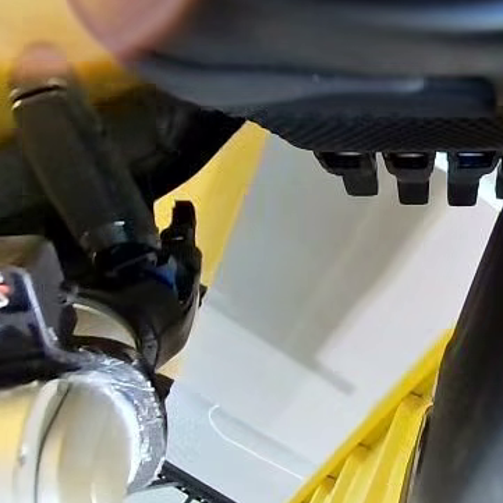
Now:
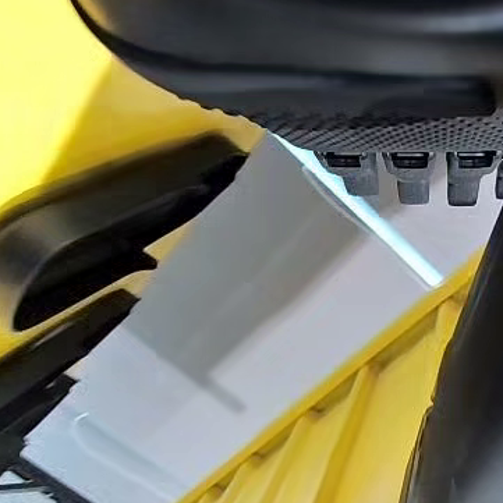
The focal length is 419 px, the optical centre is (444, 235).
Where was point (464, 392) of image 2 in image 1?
on the gripper
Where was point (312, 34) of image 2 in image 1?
on the gripper
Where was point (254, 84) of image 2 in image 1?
on the gripper
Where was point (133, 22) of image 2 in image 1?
on the gripper
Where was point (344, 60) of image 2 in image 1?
on the gripper
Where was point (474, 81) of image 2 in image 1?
on the gripper
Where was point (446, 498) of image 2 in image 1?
on the gripper
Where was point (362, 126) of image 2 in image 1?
on the gripper
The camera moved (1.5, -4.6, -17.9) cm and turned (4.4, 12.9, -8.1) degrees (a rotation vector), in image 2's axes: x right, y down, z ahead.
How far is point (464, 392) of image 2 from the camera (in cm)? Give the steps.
Same point in image 1: it moves with the camera, so can't triangulate
Depth by eye: about 7.3 cm
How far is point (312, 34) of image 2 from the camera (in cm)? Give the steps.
Same point in image 1: it moves with the camera, so can't triangulate
Depth by eye: about 5.2 cm
